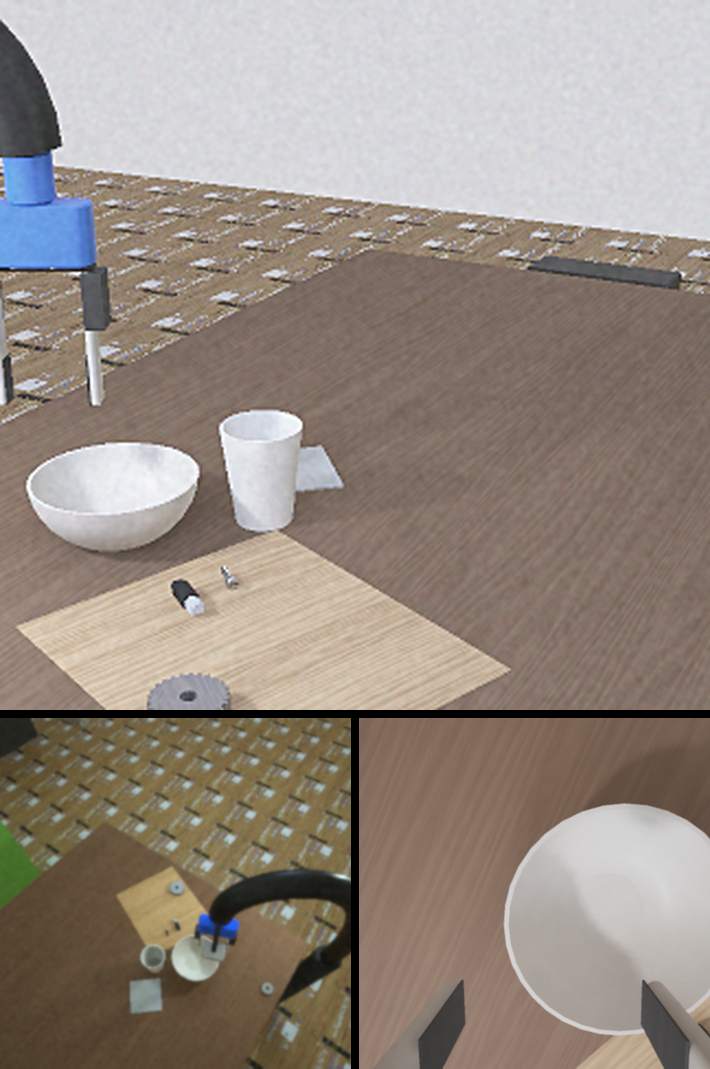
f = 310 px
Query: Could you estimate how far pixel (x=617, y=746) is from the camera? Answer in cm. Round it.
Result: Somewhere near 25 cm.
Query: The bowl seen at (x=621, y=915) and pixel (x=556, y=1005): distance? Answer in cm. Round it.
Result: I get 9 cm.
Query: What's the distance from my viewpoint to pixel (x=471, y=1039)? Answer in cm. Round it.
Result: Roughly 28 cm.
